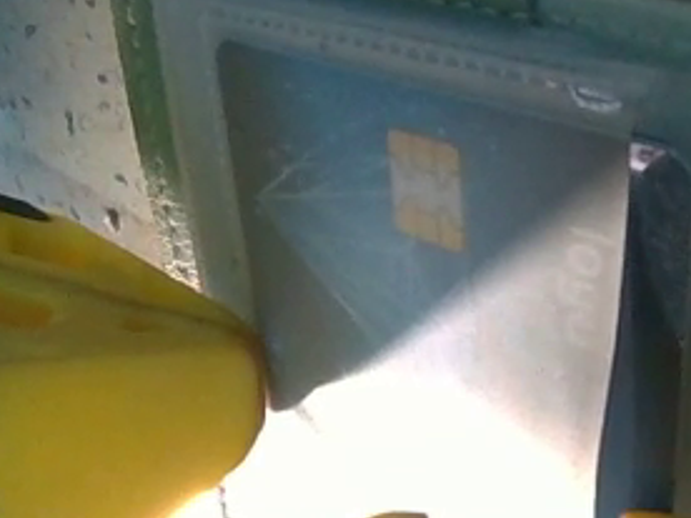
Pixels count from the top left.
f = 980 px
distance from camera to the chip card located at (419,248)?
[1] 17.3 cm
[2] 9.4 cm
[3] 32.0 cm
[4] 59.1 cm
Answer:
[2] 9.4 cm
is the surface at (181,454) closer than 20 cm to the camera
[1] Yes
[2] No
Answer:
[1] Yes
From this vantage point, how far off is the surface at (624,73)?
[1] 10.2 cm
[2] 7.1 cm
Answer:
[2] 7.1 cm
